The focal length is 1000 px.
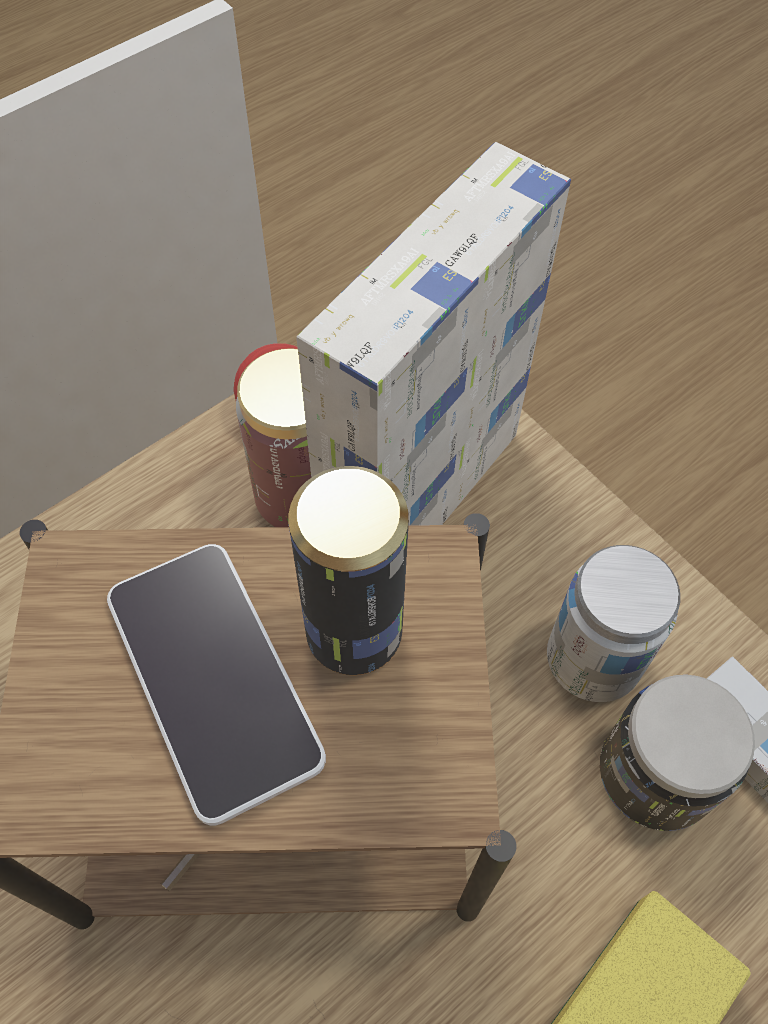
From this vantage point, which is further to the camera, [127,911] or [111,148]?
[111,148]

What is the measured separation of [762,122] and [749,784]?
6.195 feet

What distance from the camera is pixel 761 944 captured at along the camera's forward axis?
0.668m

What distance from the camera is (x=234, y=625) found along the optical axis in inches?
21.45

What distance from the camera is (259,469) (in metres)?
0.747

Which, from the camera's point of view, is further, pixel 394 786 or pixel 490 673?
pixel 490 673

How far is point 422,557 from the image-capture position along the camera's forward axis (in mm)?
576

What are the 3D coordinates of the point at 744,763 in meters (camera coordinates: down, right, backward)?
(0.159, 0.228, -0.630)

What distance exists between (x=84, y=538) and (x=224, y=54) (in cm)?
58.0

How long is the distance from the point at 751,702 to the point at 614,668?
11.4cm

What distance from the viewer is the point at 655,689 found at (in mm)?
654

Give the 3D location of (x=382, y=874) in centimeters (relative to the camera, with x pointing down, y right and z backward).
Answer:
(24.8, -0.1, -68.2)

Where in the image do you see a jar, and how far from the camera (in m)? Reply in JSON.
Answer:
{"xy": [613, 622], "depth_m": 0.648}

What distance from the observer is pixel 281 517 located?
0.797m

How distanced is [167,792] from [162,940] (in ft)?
0.713

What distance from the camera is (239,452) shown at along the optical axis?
2.823 feet

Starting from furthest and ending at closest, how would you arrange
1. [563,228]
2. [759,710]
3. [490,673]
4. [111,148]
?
[563,228] > [111,148] > [490,673] > [759,710]

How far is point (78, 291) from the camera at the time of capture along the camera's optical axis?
1034 mm
